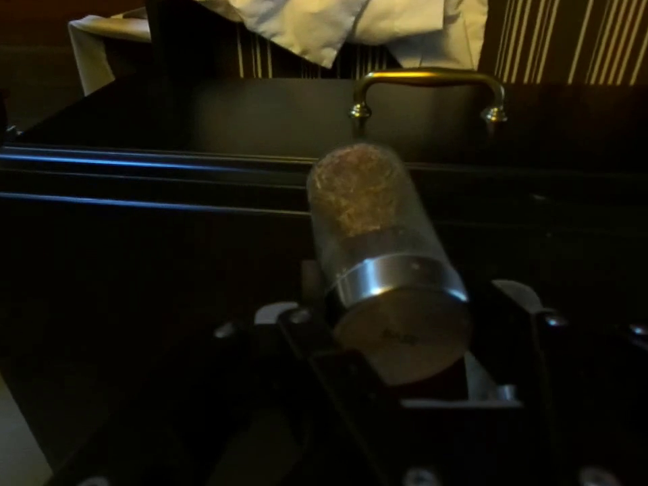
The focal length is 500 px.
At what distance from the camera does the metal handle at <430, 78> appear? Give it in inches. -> I'd estimate 13.9in.
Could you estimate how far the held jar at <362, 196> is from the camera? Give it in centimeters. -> 16.7cm.
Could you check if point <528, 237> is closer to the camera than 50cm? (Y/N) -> Y
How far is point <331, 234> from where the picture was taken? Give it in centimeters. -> About 16.2cm.
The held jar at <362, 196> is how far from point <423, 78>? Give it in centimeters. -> Approximately 21.9cm.
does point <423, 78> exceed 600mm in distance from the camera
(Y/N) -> N
